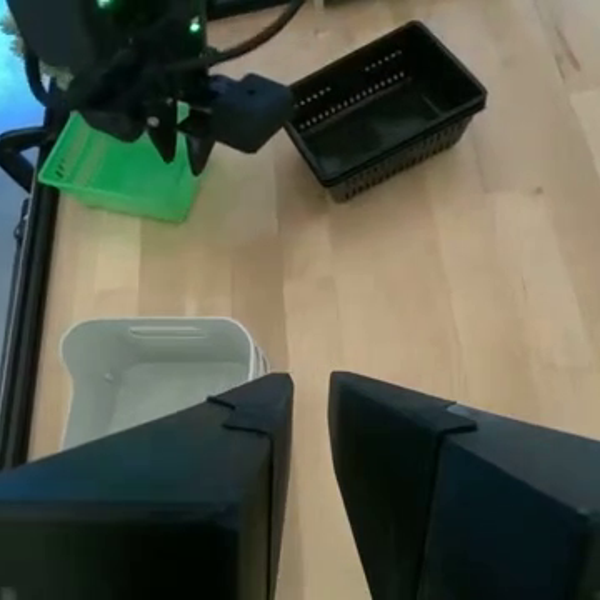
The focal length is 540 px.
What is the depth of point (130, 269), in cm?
55.3
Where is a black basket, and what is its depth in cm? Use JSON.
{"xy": [387, 105], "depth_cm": 54.7}
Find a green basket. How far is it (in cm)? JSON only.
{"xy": [110, 172], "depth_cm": 60.6}
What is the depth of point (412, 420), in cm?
7.1
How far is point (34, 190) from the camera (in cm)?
60.0
